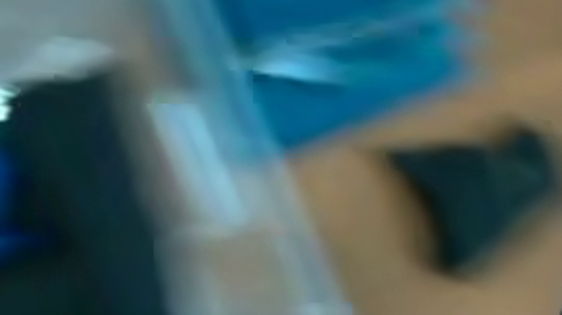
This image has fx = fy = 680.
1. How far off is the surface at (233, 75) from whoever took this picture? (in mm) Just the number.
499
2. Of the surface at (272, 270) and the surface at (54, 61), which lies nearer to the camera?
surface at (54, 61)
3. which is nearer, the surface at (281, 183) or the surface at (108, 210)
surface at (108, 210)
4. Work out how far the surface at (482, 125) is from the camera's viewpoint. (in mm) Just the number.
703
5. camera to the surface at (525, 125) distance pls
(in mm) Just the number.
735
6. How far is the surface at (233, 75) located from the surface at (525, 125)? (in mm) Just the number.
378
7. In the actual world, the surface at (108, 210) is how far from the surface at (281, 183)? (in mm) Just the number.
198
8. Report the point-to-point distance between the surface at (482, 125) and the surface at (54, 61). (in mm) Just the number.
436
